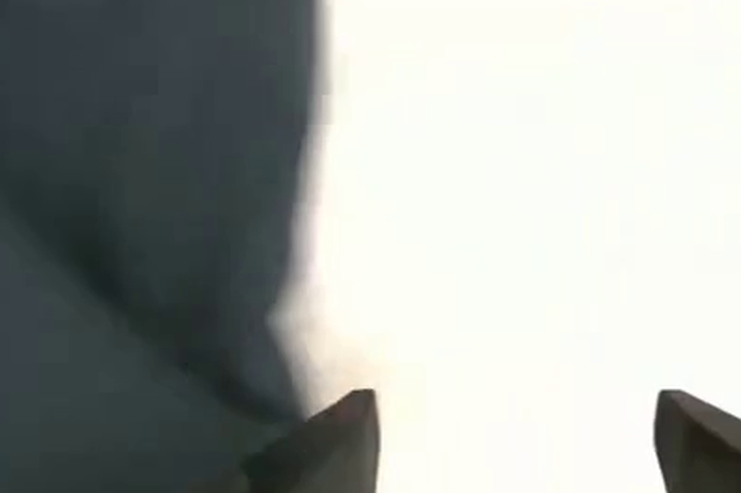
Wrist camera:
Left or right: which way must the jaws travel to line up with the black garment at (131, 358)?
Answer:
left
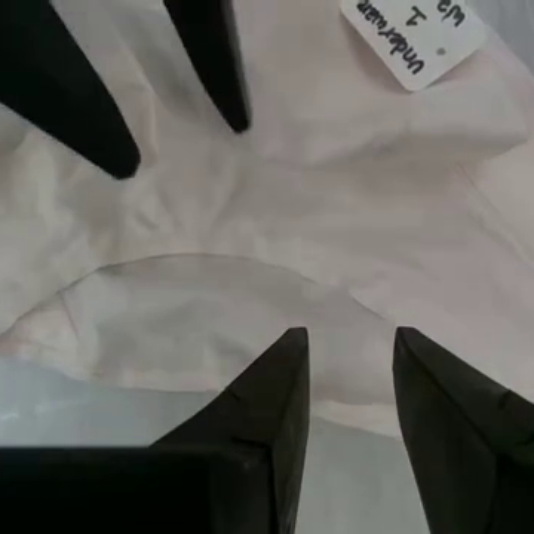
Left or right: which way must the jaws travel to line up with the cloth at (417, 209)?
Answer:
right
